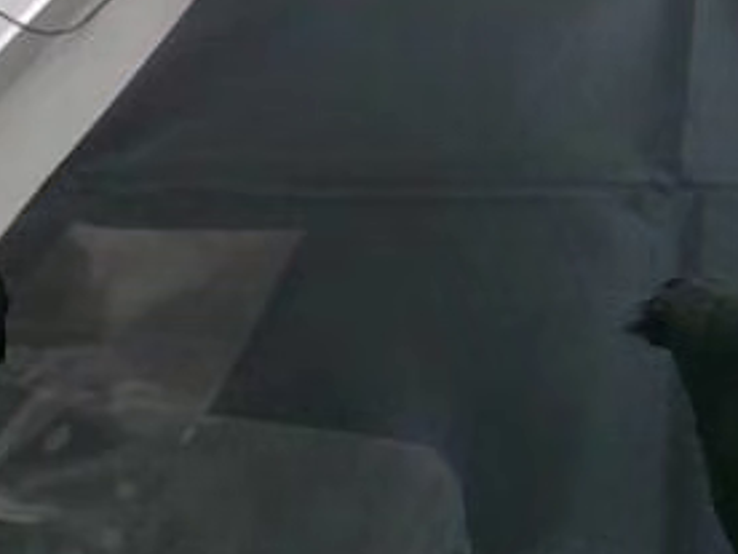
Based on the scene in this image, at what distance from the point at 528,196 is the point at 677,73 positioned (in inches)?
1.83

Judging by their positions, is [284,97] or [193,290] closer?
[193,290]

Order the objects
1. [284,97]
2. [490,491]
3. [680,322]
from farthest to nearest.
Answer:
[284,97]
[490,491]
[680,322]

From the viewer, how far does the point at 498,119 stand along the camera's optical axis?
224 mm

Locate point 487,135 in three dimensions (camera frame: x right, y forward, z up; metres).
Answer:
(0.024, 0.221, 0.029)

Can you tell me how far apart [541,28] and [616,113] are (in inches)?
1.62

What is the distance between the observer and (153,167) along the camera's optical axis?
0.236 meters

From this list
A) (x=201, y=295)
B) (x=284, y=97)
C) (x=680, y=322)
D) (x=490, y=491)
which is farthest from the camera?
(x=284, y=97)

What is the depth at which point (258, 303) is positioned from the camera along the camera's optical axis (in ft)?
0.637

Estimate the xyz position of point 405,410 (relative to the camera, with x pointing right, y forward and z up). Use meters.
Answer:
(0.005, 0.168, -0.020)

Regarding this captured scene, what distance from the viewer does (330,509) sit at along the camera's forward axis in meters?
0.157

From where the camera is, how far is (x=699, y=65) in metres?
0.223

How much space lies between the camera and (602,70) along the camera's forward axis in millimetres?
230

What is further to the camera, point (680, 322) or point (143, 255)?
point (143, 255)

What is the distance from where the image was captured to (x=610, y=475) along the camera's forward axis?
15.3 cm

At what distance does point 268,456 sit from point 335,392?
15mm

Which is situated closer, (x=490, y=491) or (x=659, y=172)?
(x=490, y=491)

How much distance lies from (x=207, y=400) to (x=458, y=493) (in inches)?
1.79

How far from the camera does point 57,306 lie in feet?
0.670

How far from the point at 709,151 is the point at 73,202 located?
130 mm

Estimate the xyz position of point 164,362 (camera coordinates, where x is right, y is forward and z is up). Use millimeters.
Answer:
(-35, 186, -15)

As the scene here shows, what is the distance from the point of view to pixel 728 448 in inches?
3.80

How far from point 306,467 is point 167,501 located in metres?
0.021
